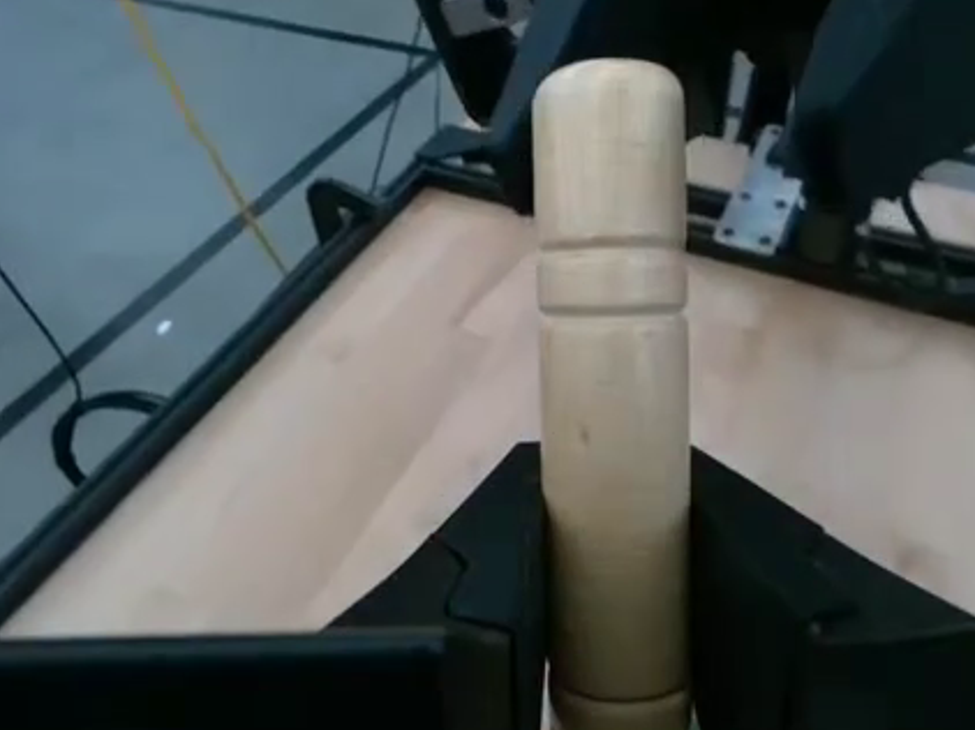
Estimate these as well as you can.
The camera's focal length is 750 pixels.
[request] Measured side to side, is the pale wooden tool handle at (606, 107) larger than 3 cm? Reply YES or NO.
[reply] NO
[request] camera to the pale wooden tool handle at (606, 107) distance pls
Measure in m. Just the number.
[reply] 0.081
